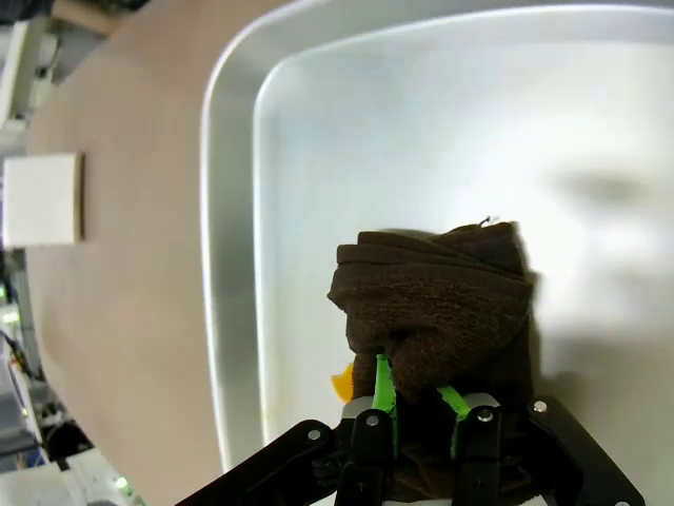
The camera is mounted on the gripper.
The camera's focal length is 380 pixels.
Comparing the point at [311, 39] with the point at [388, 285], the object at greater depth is the point at [311, 39].
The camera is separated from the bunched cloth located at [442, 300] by 124 millimetres.
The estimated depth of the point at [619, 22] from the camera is 92 millimetres.
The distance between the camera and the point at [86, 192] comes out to 364 millimetres.
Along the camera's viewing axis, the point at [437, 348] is 119 millimetres out.
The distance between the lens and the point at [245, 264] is 207 millimetres.
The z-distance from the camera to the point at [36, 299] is 608 millimetres.
